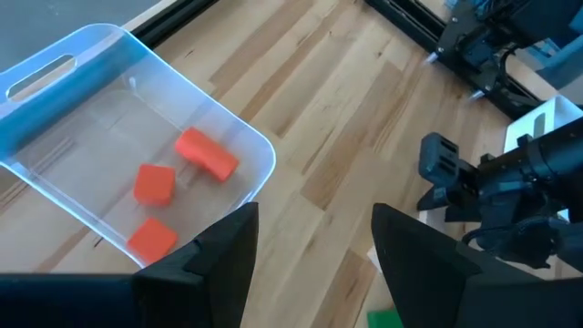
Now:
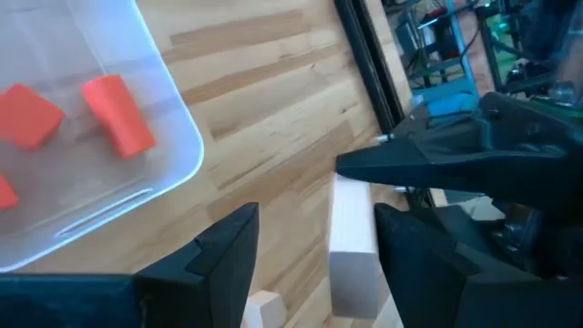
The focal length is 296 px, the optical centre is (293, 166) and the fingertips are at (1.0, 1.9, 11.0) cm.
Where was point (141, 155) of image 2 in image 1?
[234, 174]
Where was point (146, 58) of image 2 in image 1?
[202, 105]
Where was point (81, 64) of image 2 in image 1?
[165, 132]
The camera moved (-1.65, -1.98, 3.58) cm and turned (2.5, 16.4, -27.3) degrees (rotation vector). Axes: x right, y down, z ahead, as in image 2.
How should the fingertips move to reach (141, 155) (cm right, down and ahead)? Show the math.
In image 1: (234, 174)
Lens distortion: small
With the camera's turn undone = (234, 174) rotated by (-2.5, -16.4, 27.3) degrees = (141, 136)
Disparity in y = 136 - 155 = -19 px
Pixels from centre = 136 - 166 = -30 px
Depth = (focal length * move down - pixels from centre * move ahead) / disparity = (296 * (-1.98) - (-30) * 3.58) / (-19) = (-586.08 - (-107.4)) / (-19) = -478.68 / (-19) = 25.2 cm
Right of the camera = (x - centre x) * depth / focal length = (141 - 293) * 25.2 / 296 = -12.9 cm
Down from the camera = (y - centre y) * depth / focal length = (155 - 166) * 25.2 / 296 = -0.9 cm
From the fingertips = (right, down, depth) - fingertips = (-12.9, -0.9, 25.2) - (1.0, 1.9, 11.0) = (-13.9, -2.8, 14.2) cm
Between the fingers? no
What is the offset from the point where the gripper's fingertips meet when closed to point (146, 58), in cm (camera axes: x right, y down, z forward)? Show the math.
In image 1: (202, 105)
Lens distortion: small
With the camera's turn undone = (202, 105) rotated by (-2.5, -16.4, 27.3) degrees = (145, 51)
Disparity in y = 51 - 58 = -7 px, too small to triangulate
Estimated depth ≈ 27.4 cm
Right of the camera ≈ -13.8 cm
Down from the camera ≈ -10.1 cm
From the fingertips = (right, down, depth) - fingertips = (-13.8, -10.1, 27.4) - (1.0, 1.9, 11.0) = (-14.8, -12.0, 16.4) cm
Between the fingers? no
